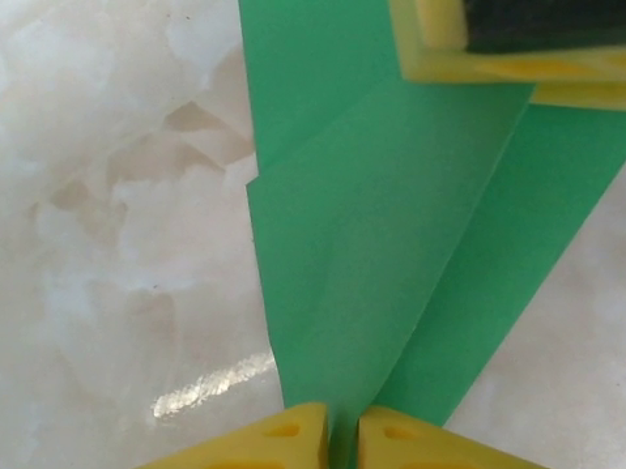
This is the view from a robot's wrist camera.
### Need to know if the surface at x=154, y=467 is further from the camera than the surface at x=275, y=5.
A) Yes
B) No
B

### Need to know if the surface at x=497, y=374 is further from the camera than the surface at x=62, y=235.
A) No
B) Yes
A

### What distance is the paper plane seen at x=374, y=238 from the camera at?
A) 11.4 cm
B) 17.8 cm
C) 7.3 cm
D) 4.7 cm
A

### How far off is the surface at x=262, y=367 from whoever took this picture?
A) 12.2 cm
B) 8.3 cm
A

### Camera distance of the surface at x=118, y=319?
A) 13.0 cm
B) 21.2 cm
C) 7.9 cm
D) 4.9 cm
A

